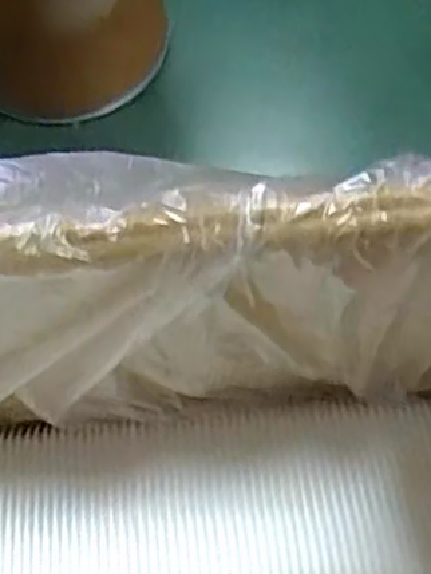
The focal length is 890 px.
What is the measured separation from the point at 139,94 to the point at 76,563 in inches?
52.19

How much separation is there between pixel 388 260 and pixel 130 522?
0.225 metres

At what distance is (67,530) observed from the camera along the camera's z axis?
49.5 cm

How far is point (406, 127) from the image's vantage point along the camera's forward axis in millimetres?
1876

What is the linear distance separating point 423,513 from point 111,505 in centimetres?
17.0

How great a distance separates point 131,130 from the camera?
1.778m

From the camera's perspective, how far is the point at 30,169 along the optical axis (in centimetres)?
42.1

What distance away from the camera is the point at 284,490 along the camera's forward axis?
492 mm

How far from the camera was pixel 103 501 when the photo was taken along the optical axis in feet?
1.639

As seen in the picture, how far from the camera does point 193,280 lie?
348 millimetres

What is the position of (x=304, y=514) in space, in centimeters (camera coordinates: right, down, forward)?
(4.8, 12.3, 48.8)

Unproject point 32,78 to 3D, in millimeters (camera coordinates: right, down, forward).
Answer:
(-337, -385, 1637)

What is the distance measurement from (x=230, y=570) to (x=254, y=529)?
0.082ft

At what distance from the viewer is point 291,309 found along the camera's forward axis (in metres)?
0.401

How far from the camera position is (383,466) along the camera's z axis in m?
0.497

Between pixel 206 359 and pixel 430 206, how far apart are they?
0.140m

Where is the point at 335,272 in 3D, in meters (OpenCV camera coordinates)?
(0.048, -0.006, 0.358)

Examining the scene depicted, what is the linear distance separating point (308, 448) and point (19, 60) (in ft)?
4.198
